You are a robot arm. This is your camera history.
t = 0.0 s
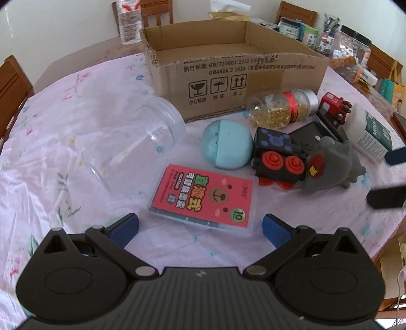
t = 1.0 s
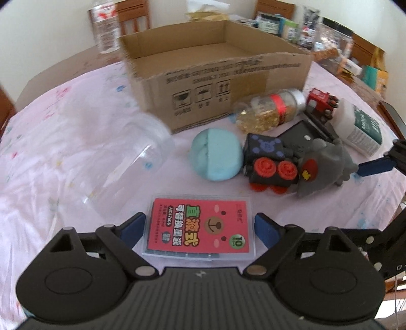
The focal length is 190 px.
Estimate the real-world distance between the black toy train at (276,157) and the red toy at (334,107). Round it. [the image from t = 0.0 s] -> 16 centimeters.
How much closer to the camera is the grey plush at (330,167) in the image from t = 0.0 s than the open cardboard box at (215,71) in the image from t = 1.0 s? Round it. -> 4 centimeters.
